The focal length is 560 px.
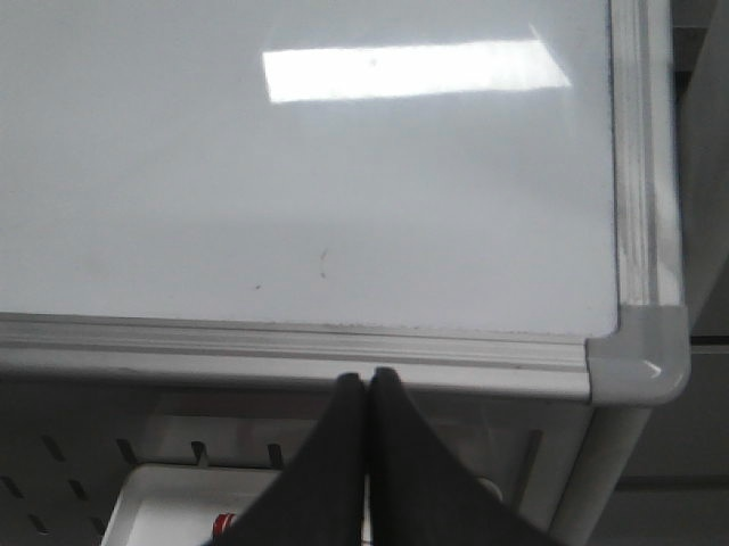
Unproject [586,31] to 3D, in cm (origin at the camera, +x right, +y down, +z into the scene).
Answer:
(7.8, -8.2, 20.1)

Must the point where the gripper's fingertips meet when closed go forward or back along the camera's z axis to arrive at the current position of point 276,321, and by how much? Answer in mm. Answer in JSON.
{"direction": "forward", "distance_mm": 66}

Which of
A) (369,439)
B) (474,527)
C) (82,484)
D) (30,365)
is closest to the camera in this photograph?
(474,527)

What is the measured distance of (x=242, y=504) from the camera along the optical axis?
0.317 m

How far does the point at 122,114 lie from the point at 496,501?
18.6 cm

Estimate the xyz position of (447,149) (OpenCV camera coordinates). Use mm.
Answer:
(27, -39, 196)

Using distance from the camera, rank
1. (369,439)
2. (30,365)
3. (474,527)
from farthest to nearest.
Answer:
(30,365) → (369,439) → (474,527)

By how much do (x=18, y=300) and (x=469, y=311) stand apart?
0.150m

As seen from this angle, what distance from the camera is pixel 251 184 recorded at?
7.66 inches

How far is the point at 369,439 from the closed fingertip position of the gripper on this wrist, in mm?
28

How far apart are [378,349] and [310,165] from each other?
0.225 ft

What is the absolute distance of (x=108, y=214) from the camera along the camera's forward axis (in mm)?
194

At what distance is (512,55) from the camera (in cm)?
20.1

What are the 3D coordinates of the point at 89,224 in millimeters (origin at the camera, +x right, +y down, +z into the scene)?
(-96, -13, 193)

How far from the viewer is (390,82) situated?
0.659ft

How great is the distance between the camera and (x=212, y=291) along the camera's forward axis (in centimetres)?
18.7

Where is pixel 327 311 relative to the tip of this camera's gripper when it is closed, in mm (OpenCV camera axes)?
(-14, -15, 67)

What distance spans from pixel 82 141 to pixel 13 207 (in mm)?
32

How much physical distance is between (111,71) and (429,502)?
7.65 inches

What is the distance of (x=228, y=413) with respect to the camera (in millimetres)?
208

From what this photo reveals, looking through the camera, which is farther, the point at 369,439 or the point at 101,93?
the point at 101,93

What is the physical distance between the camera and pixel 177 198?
0.194 meters

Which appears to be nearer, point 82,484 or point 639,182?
point 639,182

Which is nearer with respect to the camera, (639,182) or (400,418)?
(400,418)

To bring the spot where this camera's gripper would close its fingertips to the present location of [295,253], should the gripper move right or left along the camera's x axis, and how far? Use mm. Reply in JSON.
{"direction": "left", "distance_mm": 26}

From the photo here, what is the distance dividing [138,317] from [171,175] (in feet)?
0.165

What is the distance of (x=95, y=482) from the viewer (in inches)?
13.17
